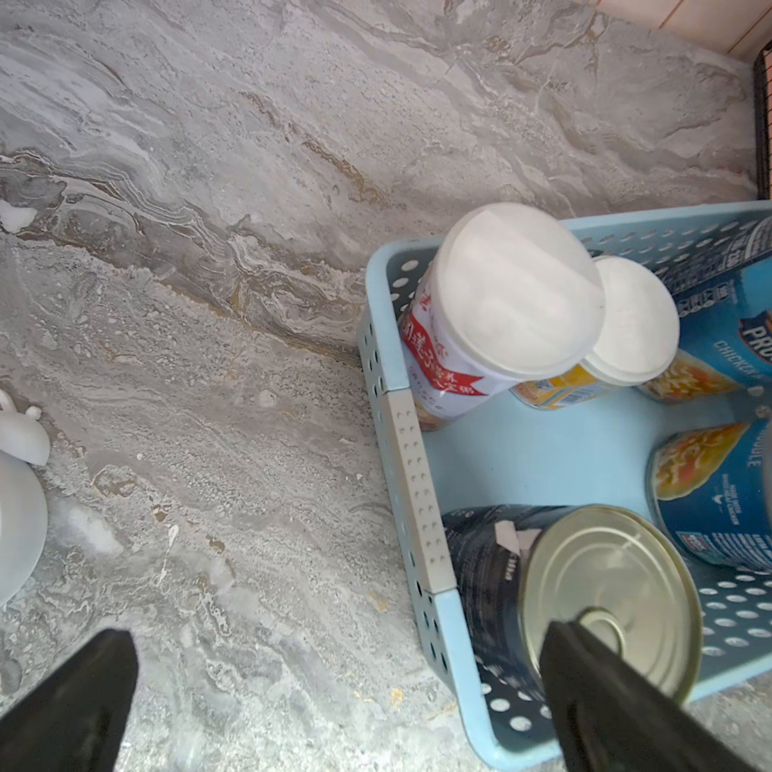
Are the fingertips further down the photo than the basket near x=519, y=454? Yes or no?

yes

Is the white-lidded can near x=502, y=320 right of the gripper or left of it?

right

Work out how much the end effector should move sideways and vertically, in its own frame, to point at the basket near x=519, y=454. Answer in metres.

right: 0.114 / down: 0.070

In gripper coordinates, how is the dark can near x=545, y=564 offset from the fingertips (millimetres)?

right: 73 / down: 33 / forward: 49

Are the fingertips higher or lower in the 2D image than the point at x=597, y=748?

higher

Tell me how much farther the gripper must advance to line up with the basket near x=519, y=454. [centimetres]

16.7

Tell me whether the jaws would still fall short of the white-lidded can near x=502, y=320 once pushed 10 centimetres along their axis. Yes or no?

no

